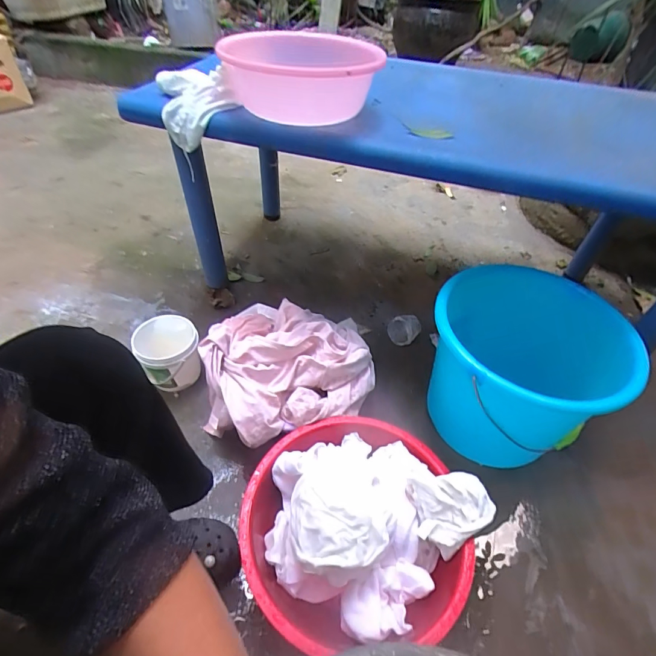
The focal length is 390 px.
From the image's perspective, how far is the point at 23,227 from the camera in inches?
44.35

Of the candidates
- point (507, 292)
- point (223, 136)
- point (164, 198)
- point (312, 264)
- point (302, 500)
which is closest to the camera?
point (302, 500)

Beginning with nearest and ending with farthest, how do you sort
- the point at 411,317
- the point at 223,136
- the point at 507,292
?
1. the point at 223,136
2. the point at 507,292
3. the point at 411,317

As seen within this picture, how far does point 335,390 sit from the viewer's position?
73.0 cm

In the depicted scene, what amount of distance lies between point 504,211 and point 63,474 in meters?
1.44

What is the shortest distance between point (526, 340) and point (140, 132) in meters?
1.68

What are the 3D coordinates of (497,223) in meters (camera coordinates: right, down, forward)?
(0.570, -0.351, 1.331)

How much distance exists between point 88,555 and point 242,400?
0.44m

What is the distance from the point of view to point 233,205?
141.6 centimetres

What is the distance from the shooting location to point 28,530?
0.21 metres

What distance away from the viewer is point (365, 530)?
0.53 metres

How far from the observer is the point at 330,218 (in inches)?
53.86

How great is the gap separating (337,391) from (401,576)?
0.30 m

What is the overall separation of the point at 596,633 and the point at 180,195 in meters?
1.58

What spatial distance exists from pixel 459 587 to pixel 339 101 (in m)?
0.75

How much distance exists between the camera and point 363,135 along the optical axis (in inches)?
25.99

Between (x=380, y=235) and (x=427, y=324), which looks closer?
(x=427, y=324)

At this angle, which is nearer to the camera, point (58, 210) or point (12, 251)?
point (12, 251)

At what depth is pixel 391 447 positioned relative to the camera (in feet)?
2.29

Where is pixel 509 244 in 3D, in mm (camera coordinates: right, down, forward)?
(593, -272, 1287)

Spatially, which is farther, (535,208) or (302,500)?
(535,208)

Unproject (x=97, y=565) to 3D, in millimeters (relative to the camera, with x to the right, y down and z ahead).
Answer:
(-139, 144, 238)

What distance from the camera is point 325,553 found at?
527mm
